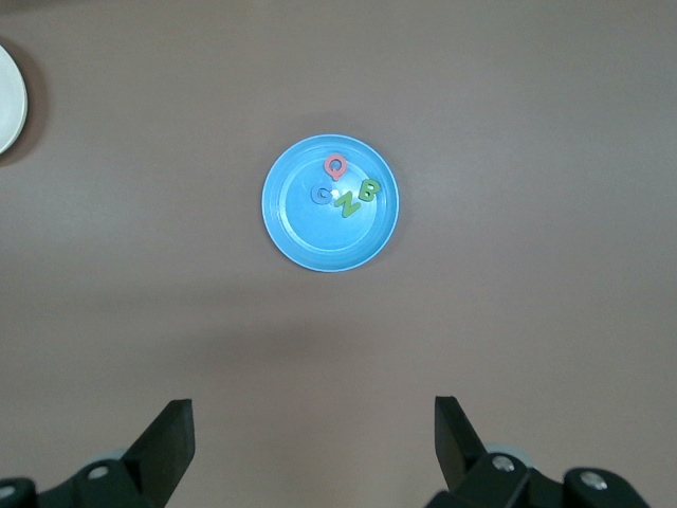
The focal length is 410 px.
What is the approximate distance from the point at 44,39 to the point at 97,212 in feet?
0.870

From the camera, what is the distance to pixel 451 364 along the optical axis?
631mm

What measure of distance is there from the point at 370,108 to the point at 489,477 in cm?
57.4

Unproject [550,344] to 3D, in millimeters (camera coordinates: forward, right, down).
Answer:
(626, 322, 137)

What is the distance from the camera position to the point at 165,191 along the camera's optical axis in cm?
62.0

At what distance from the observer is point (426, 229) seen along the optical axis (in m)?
0.616

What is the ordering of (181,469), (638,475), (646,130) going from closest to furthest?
1. (181,469)
2. (646,130)
3. (638,475)

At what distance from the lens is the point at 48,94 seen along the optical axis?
612 millimetres

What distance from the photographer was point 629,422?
2.075 ft

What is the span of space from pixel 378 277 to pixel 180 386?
35.6 centimetres

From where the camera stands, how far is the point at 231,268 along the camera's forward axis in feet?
2.056

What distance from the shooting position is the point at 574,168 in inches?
23.79

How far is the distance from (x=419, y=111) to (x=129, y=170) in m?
0.445

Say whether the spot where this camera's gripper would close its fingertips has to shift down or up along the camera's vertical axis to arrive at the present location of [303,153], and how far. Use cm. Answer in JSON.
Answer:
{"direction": "up", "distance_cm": 20.8}

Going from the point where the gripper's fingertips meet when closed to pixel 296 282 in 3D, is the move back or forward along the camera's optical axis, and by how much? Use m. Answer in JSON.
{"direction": "forward", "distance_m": 0.462}

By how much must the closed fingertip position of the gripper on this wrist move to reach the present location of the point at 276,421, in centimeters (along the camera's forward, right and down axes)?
(48.0, -9.1, 20.2)

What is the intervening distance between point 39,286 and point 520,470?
74.4 centimetres

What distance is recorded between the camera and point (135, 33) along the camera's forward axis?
1.977ft

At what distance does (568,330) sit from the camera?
0.623m

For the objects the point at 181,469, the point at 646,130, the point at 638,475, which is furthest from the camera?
the point at 638,475

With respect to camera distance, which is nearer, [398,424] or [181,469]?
[181,469]

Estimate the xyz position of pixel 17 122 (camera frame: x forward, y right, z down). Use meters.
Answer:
(0.600, -0.478, -0.197)

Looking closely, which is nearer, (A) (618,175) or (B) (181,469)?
(B) (181,469)

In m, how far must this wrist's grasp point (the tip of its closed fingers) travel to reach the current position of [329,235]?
0.457

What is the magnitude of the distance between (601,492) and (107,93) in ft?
2.379

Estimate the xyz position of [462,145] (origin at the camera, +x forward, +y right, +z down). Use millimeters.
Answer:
(605, 180, -163)
